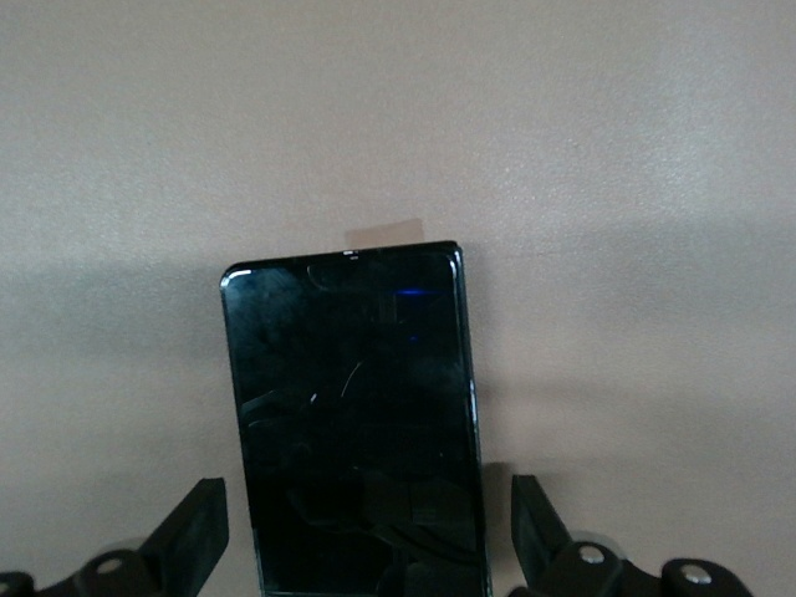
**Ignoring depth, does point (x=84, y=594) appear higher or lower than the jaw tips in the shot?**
lower

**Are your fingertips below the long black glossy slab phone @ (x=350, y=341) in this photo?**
yes

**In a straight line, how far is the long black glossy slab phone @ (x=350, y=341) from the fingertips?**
2.3 inches

